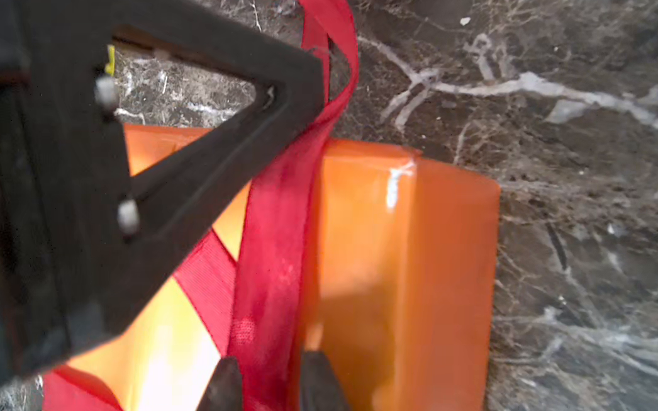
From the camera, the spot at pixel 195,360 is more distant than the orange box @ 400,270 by 3.5 cm.
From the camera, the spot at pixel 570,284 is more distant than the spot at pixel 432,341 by 6.9 cm.
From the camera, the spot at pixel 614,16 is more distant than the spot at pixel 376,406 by 7.1 cm.
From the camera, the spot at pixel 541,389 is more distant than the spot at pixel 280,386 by 7.7 cm.
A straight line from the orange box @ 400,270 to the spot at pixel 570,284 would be 11.2 cm long.
